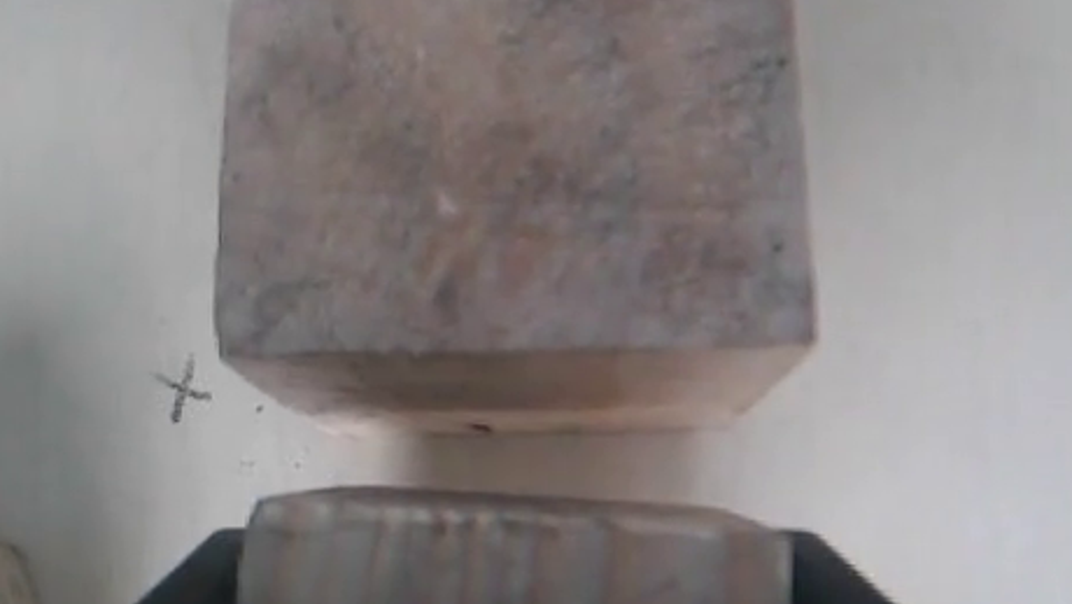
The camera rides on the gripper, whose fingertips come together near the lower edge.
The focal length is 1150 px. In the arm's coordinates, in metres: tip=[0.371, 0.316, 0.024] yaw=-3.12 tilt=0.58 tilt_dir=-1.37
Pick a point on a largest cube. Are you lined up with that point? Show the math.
Largest cube: at (513, 190)
Spot straight below the gripper: (501, 601)
Gap right in the picture ≈ 0.002 m
Gap up in the picture ≈ 0.041 m
Picture right, in the arm's axes = (cos(yaw), sin(yaw)) = (cos(-3.12), sin(-3.12)) = (-1.000, -0.022)
Picture up, in the arm's axes = (-sin(yaw), cos(yaw)) = (0.022, -1.000)
Move = gap right × picture right + gap up × picture up = 0.002 × (-1.000, -0.022) + 0.041 × (0.022, -1.000) = (-0.001, -0.041) m
Target = tip + move = (0.371, 0.316) + (-0.001, -0.041) = (0.370, 0.275) m
Distance to move = √((-0.001)² + (-0.041)²) = 0.041 m
Lined up (within 0.02 m)? 0.041 ≥ 0.02, so no
